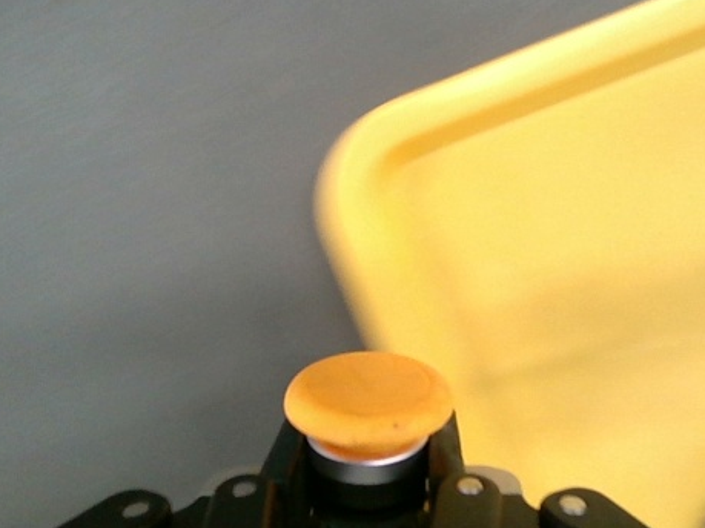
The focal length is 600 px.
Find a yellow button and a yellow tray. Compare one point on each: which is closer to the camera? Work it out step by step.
Yellow button: pixel (364, 404), depth ≈ 13.2 cm
Yellow tray: pixel (619, 224), depth ≈ 24.1 cm
Compare the depths: 13.2 < 24.1
Closer: yellow button
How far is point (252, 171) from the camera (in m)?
0.242
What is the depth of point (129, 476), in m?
0.275
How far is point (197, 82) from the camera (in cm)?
23.4
